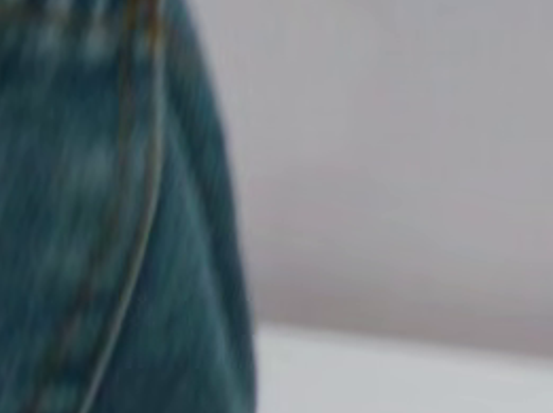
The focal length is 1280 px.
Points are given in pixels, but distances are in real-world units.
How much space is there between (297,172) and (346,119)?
0.030m

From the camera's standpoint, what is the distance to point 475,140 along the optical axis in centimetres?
38.2

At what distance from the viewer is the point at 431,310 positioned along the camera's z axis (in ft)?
1.371

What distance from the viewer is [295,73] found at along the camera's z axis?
0.409m

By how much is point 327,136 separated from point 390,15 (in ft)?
0.167

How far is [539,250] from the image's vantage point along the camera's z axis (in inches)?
15.22

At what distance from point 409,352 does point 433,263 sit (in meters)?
0.030

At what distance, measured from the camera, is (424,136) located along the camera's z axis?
39.2cm

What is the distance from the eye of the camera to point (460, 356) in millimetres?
396

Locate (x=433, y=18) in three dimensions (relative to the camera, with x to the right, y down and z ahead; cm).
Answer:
(4.5, -5.5, 37.2)

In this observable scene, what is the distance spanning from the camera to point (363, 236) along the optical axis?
42.2cm

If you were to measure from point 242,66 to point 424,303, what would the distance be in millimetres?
97

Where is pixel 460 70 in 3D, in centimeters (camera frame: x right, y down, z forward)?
(5.4, -4.0, 37.5)

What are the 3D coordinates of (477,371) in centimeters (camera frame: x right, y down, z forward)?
(6.1, 5.0, 38.5)

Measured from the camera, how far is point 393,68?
38.8 centimetres

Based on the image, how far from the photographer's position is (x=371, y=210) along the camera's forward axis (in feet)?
1.364
